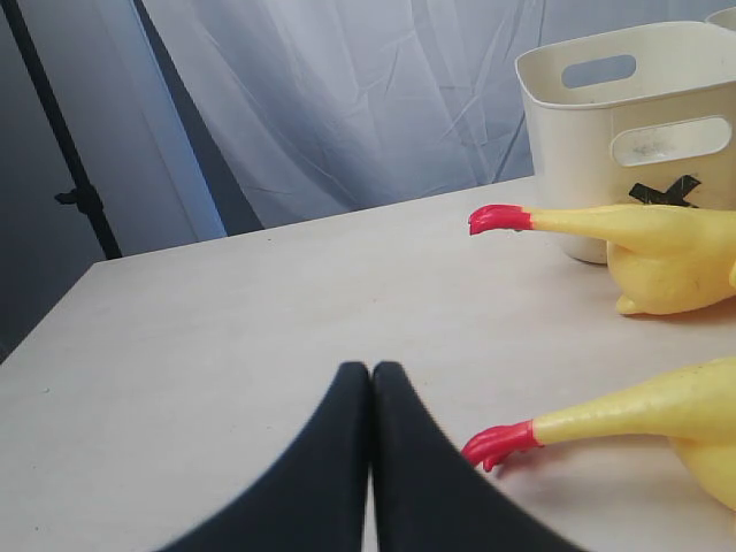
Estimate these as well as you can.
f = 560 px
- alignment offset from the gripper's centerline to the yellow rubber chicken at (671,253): 20.1 cm right, 6.4 cm down.
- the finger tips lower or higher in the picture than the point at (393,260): Lower.
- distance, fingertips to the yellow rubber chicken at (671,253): 33.0 cm.
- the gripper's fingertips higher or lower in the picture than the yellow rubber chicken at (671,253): Lower.
